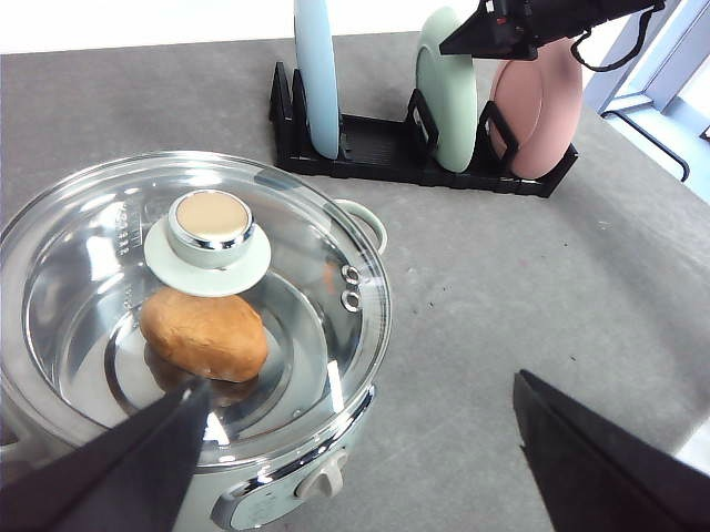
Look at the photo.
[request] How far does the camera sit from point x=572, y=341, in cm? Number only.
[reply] 57.3
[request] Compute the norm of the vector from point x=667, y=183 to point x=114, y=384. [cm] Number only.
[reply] 90.7
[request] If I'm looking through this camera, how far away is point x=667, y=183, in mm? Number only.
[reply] 887
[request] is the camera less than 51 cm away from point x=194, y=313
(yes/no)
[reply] Yes.
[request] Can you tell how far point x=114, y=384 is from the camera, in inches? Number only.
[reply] 14.3
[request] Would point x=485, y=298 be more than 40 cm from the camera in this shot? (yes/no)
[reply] Yes.
